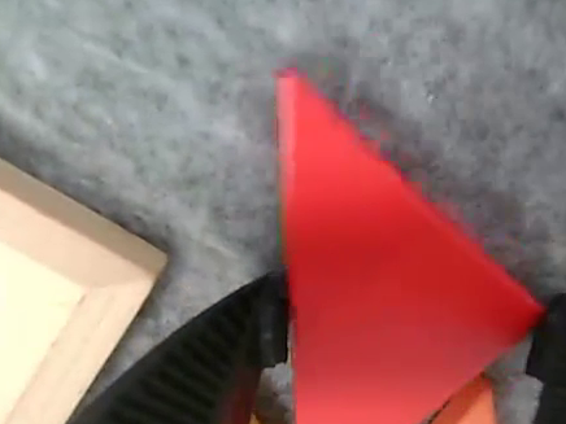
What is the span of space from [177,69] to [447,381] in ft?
0.26

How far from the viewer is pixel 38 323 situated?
0.12 metres

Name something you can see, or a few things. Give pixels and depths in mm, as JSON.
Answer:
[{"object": "red wooden triangle", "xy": [370, 243], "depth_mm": 105}]

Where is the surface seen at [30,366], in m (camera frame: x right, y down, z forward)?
(-0.051, 0.031, 0.125)

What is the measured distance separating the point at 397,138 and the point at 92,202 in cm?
5.8

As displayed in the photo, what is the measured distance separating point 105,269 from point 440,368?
67mm

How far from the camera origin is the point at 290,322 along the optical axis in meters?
0.12

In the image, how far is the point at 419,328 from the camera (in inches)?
4.40

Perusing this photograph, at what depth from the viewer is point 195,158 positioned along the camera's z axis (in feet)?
0.36

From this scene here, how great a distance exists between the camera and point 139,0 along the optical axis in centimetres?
9.9

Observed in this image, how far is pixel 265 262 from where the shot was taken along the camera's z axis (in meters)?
0.12

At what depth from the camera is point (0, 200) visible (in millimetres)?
104

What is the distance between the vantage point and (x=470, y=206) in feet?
0.35

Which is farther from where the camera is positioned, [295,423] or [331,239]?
[295,423]

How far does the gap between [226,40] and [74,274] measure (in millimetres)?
49

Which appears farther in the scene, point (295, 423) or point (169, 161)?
point (295, 423)

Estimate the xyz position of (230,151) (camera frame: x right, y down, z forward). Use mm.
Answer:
(-10, -11, 108)
